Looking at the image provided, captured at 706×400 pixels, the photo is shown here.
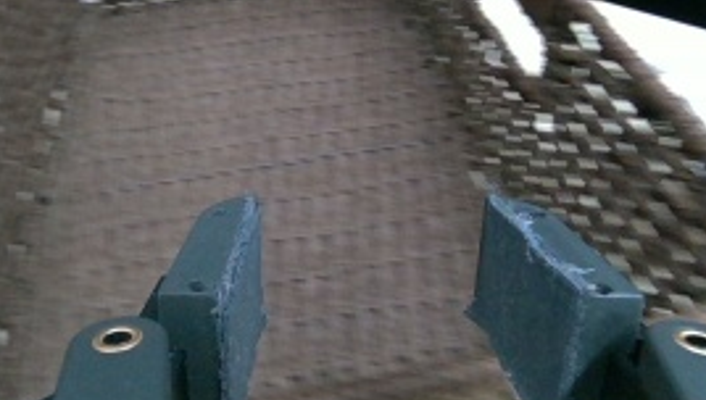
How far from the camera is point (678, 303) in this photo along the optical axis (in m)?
0.219

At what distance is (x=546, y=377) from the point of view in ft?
0.274

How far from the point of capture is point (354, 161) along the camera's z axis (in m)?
0.339

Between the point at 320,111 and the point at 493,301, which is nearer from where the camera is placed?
the point at 493,301

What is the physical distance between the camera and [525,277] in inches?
3.55

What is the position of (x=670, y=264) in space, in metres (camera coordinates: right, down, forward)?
(0.120, 0.024, 0.223)

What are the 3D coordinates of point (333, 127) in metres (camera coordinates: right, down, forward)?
(-0.013, -0.045, 0.358)

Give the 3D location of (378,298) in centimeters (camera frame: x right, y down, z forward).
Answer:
(1.2, 4.8, 27.8)

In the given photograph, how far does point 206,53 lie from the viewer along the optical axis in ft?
1.324

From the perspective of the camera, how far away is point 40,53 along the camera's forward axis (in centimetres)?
33.8

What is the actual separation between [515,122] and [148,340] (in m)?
0.280

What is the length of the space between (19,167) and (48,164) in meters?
0.032

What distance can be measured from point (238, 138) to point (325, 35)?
0.124 metres

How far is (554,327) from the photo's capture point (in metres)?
0.081

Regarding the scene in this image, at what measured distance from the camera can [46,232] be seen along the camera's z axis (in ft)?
0.954

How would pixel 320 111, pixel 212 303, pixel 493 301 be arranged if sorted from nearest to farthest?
pixel 212 303
pixel 493 301
pixel 320 111

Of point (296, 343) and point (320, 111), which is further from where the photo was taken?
point (320, 111)

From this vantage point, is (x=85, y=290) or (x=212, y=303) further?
(x=85, y=290)

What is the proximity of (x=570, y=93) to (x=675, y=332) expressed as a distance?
0.724 ft

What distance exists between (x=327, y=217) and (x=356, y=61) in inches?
5.65

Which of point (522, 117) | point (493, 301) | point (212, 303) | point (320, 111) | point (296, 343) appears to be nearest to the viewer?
point (212, 303)

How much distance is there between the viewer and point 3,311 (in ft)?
0.828

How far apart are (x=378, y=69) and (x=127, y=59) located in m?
0.177
